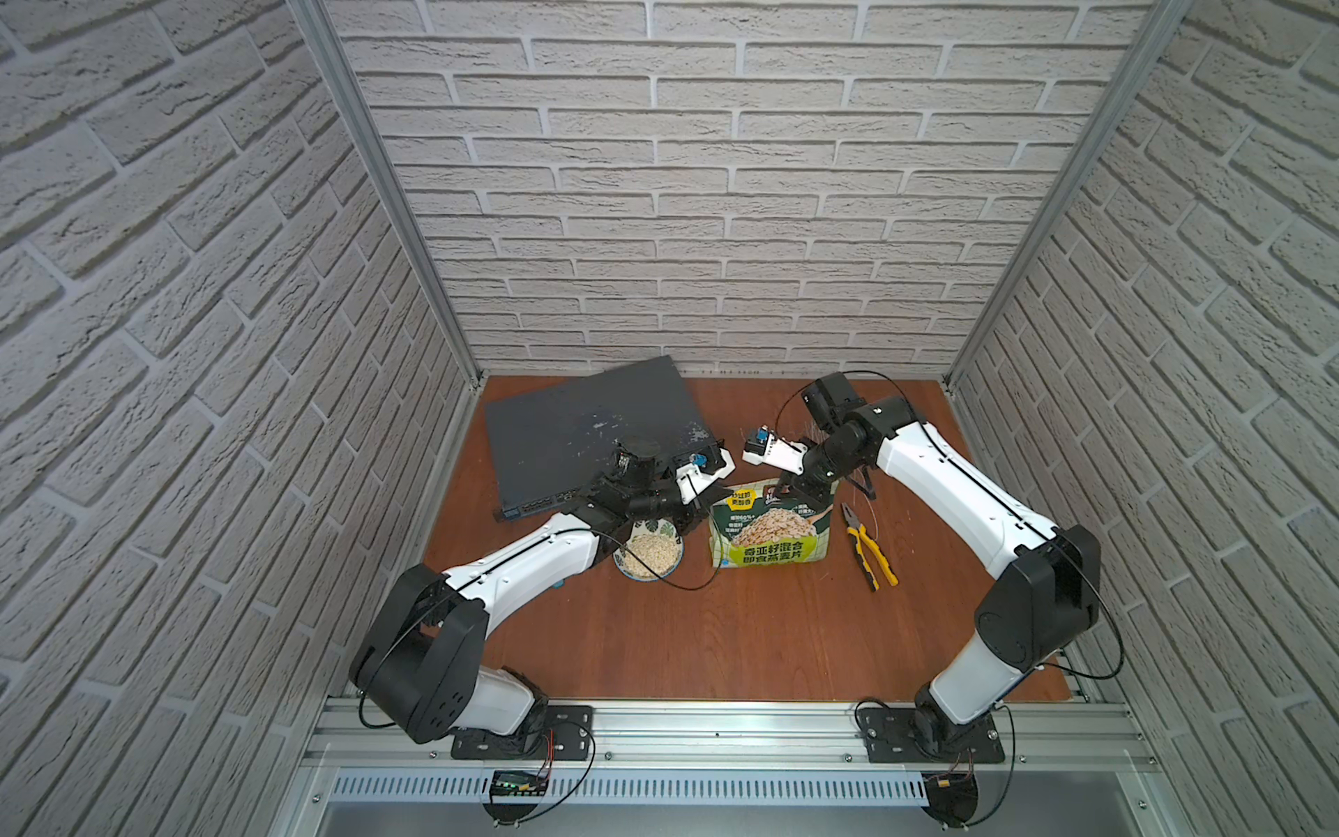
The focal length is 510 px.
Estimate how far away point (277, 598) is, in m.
0.679
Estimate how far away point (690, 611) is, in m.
0.873
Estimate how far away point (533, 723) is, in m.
0.656
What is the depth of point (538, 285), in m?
1.080
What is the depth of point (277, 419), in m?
0.668
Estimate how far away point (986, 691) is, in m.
0.570
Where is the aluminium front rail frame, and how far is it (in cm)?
(415, 742), 42.2 cm
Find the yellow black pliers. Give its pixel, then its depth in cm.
(858, 533), 95.4 cm
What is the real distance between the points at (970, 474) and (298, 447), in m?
0.860
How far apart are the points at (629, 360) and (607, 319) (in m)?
0.125
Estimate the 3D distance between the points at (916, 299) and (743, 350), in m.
0.395
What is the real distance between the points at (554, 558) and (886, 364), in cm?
99.1
